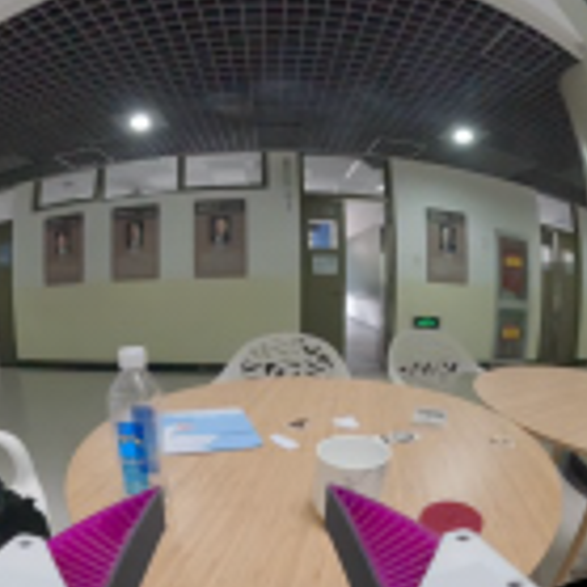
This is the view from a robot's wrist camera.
measured distance the blue paper at (x=209, y=432) to the surface at (x=386, y=323):
4.1 meters
line length the white cup at (x=352, y=449) to the surface at (x=82, y=437):
2.5 meters
lens-to-round wooden table at (x=247, y=538) distance:
0.4 meters
the surface at (x=107, y=445)/the blue paper at (x=209, y=432) closer to camera:
the surface at (x=107, y=445)
the red cup at (x=449, y=525) depth estimate:
0.4 meters
depth offset the surface at (x=35, y=116) relative to the white cup at (x=352, y=449):
1.8 meters
the surface at (x=82, y=437) vs the surface at (x=10, y=361) farther:
the surface at (x=10, y=361)
the surface at (x=187, y=162) distance from the red cup at (x=449, y=525):
4.4 meters
